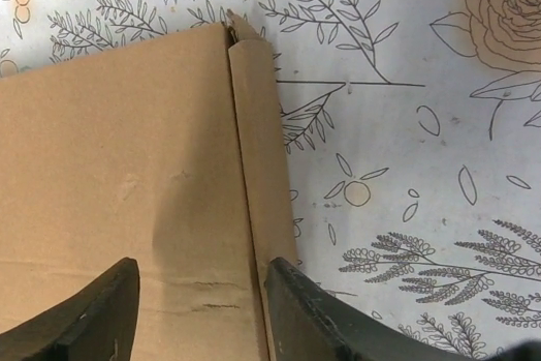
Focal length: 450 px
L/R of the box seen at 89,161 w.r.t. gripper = left
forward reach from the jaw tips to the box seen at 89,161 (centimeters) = 4.1
